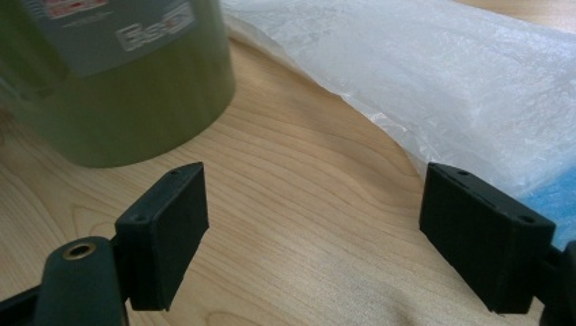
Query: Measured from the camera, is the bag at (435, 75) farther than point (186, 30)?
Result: Yep.
